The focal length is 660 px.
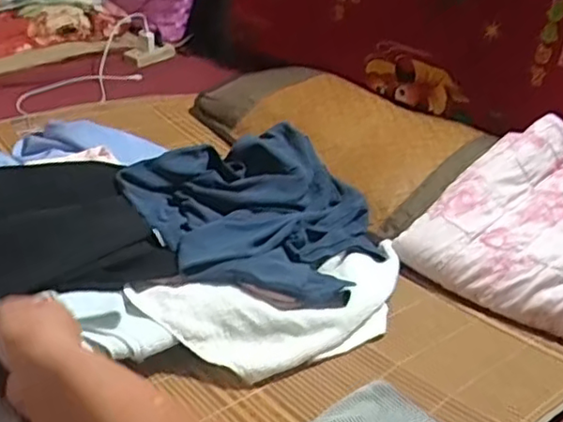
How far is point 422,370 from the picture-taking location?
69.5 centimetres

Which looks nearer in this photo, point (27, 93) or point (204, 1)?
point (27, 93)

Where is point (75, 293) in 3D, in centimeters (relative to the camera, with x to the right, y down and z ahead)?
(-21.4, 8.5, 68.7)

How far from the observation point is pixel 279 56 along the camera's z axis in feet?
5.082

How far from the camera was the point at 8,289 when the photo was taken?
0.662 m

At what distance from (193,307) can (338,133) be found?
1.696 ft

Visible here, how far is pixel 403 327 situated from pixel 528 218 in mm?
266

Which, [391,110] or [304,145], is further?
[391,110]

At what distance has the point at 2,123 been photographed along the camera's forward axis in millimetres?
1169

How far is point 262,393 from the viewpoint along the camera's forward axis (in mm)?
671

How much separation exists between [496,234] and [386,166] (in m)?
0.243

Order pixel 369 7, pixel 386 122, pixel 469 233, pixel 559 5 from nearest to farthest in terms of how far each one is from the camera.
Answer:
pixel 469 233 < pixel 559 5 < pixel 386 122 < pixel 369 7

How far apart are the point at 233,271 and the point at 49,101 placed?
2.458ft

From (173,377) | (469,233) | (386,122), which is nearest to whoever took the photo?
(173,377)

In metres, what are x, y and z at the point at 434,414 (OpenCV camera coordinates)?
(0.149, 0.197, 0.634)

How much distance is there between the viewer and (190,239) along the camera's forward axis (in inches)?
31.22

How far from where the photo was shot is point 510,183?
949mm

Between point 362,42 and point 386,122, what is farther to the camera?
point 362,42

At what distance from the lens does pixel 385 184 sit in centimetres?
102.7

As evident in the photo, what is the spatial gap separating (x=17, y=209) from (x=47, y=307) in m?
0.254

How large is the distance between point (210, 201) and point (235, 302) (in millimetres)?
199

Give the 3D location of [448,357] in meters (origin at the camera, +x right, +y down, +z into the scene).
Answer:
(0.183, 0.160, 0.712)

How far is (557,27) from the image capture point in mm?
1032
